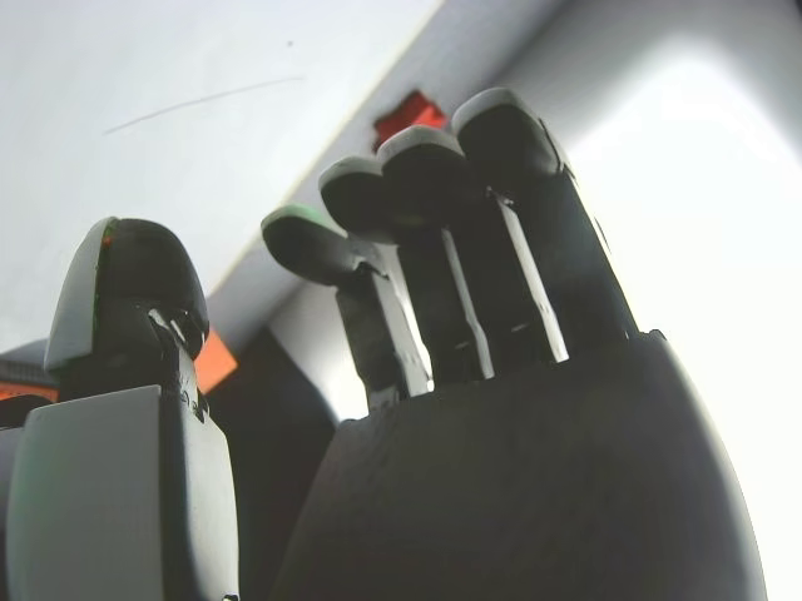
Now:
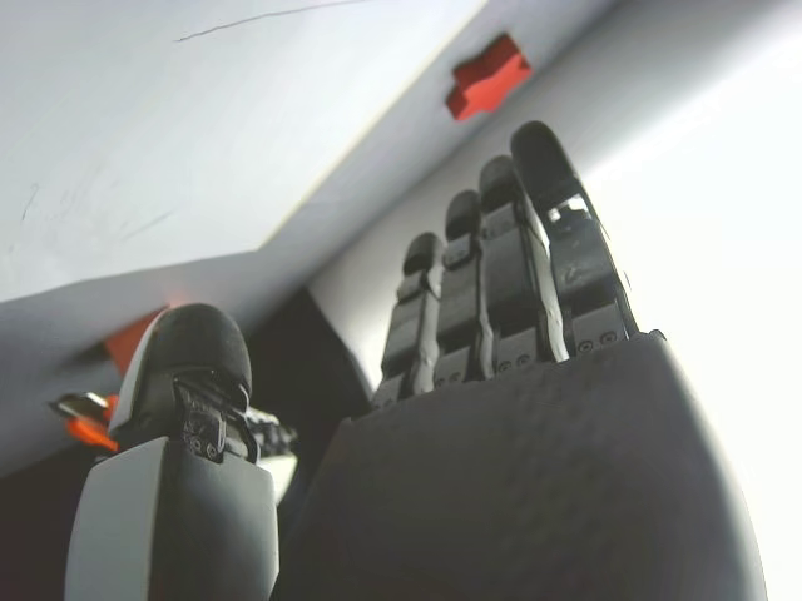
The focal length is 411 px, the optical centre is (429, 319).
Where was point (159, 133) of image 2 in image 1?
[102, 203]
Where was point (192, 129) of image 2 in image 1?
[132, 197]
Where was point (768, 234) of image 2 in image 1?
[674, 243]
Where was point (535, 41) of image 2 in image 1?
[446, 95]
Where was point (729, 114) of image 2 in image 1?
[625, 142]
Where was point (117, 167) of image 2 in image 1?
[65, 234]
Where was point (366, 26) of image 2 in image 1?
[282, 100]
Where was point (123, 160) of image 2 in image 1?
[71, 229]
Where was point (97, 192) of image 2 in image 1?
[48, 257]
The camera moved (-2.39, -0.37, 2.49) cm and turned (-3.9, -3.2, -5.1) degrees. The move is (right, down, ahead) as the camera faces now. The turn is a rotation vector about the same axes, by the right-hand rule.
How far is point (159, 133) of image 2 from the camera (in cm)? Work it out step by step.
In image 1: (102, 203)
Lens distortion: small
Corrected for the turn = (102, 203) rotated by (3.9, 3.2, 5.1) degrees = (143, 150)
Shift in y = 150 - 133 = 17 px
Pixels from centre = 150 - 319 = -169 px
Depth = (focal length * move down - pixels from centre * move ahead) / shift = (411 * (-0.37) - (-169) * 2.49) / 17 = (-152.07 - (-420.81)) / 17 = 268.74 / 17 = 15.8 cm
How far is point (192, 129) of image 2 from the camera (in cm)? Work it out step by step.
In image 1: (132, 197)
Lens distortion: small
Corrected for the turn = (132, 197) rotated by (3.9, 3.2, 5.1) degrees = (172, 146)
Shift in x = 172 - 192 = -20 px
Pixels from centre = 172 - 429 = -257 px
Depth = (focal length * move right - pixels from centre * move ahead) / shift = (411 * (-2.39) - (-257) * 2.49) / (-20) = (-982.29 - (-639.93)) / (-20) = -342.36 / (-20) = 17.1 cm
